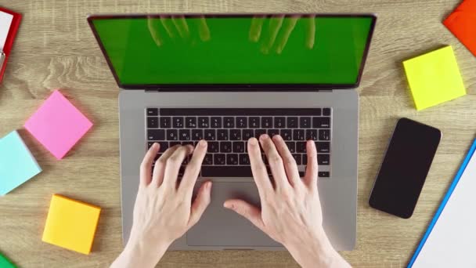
- Looking at this photo, what's the depth of the orange sticky note at (71, 224) in mm?
= 1062
- What width must the gripper clear to close on the orange sticky note at (71, 224) in mm?
= 84
- Can the hand, opened 40 mm, get around the smartphone? True or false?
= False.
- Before I do anything, I need to know how wide the pink sticky note at (58, 124) is. (Unit: mm)
= 80
- Check whether the laptop measures more than 200 mm from side to side. True or false?
= True.
- Okay, and how long is the laptop keyboard in mm?
= 273
- What's the distance between the laptop keyboard at (238, 134) and the laptop at (240, 106) in mm?
= 42
